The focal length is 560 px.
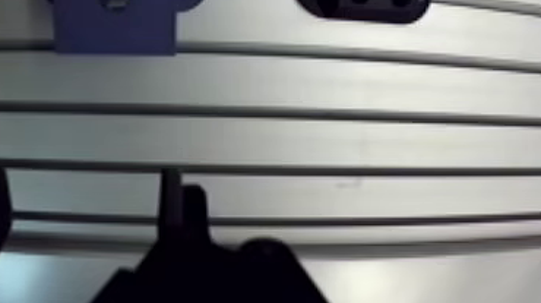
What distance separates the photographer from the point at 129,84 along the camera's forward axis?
40.8 centimetres

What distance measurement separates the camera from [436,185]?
19.20 inches

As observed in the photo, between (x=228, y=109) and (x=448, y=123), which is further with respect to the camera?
(x=448, y=123)

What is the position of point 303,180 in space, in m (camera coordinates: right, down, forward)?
(0.027, 0.024, 0.466)

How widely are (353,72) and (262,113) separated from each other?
7.8cm

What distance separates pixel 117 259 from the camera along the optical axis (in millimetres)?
464

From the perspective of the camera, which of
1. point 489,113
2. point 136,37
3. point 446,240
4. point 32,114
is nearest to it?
point 136,37

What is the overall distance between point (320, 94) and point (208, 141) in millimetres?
95

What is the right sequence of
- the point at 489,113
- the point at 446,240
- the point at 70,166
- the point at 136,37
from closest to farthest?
1. the point at 136,37
2. the point at 70,166
3. the point at 489,113
4. the point at 446,240

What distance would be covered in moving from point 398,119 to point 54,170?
285mm

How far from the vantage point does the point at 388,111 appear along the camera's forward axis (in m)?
0.453

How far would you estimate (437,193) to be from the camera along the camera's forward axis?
49.2cm

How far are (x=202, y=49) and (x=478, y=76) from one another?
0.230 metres

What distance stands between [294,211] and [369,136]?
8.9 centimetres

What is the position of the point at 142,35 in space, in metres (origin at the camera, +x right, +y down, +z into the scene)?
(-0.075, -0.069, 0.323)

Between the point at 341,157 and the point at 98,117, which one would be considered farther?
the point at 341,157

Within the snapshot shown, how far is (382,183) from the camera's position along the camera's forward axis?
47.8 centimetres

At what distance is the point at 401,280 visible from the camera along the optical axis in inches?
20.41

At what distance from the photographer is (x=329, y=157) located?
1.506 ft

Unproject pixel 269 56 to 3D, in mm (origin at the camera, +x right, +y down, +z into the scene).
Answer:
(0, -70, 415)

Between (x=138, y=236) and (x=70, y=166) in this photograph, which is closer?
(x=70, y=166)

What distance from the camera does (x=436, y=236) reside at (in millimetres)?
514

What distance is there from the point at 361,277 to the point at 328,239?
53mm
